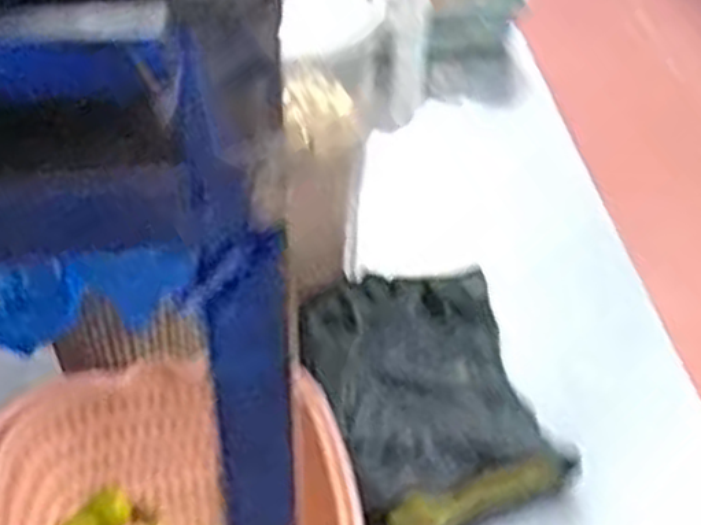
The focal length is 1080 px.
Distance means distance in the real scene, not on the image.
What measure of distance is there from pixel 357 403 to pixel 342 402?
1.1 cm

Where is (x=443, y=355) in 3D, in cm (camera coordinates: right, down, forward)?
(6.9, 6.9, 79.4)

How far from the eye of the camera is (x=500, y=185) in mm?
1061

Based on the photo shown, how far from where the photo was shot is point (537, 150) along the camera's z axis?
1.052 metres

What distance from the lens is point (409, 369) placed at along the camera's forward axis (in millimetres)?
785

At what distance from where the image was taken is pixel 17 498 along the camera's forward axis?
0.640 meters

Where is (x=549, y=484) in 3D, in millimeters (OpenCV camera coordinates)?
(131, 146, 711)

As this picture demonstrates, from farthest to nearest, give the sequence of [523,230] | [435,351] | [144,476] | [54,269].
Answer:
[523,230], [435,351], [144,476], [54,269]

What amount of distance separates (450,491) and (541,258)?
380 millimetres

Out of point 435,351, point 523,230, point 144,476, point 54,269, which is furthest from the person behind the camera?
point 523,230

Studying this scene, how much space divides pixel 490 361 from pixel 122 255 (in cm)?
29.3

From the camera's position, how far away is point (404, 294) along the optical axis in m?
0.824

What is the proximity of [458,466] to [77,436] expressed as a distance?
24.7cm

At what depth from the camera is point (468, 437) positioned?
2.425 feet

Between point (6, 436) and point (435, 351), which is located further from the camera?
point (435, 351)

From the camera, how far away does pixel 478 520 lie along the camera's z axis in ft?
2.292

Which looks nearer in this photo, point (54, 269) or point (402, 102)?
point (54, 269)

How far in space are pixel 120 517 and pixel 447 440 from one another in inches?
8.73

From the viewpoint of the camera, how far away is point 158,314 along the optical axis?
2.195 ft

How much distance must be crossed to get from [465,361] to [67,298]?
0.971ft

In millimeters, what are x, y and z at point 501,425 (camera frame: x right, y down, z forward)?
(104, 113, 746)

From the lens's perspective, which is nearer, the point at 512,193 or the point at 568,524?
the point at 568,524

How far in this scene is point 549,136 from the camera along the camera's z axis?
1.049 metres
